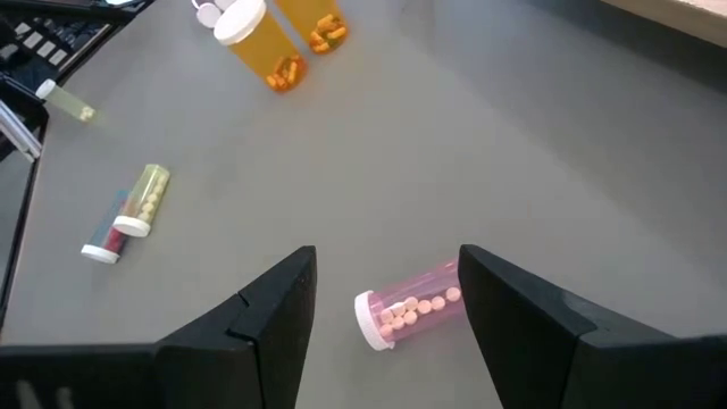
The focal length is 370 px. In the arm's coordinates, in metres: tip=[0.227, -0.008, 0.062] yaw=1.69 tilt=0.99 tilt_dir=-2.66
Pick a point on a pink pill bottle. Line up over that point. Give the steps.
Pink pill bottle: at (406, 307)
Going straight down, the gripper lands at: (470, 322)
Offset right in the picture ≈ -0.024 m
Offset up in the picture ≈ 0.006 m
Picture right, in the arm's axes = (cos(yaw), sin(yaw)) = (cos(1.69), sin(1.69)) = (-0.119, 0.993)
Picture up, in the arm's axes = (-sin(yaw), cos(yaw)) = (-0.993, -0.119)
Move = offset right * picture right + offset up * picture up = -0.024 * (-0.119, 0.993) + 0.006 * (-0.993, -0.119) = (-0.003, -0.025) m
New position = tip + move = (0.227, -0.008) + (-0.003, -0.025) = (0.224, -0.033) m
Length of the move = sqrt((-0.003)^2 + (-0.025)^2) = 0.025 m
Lined up already (within 0.02 m)? 0.025 >= 0.02, so no
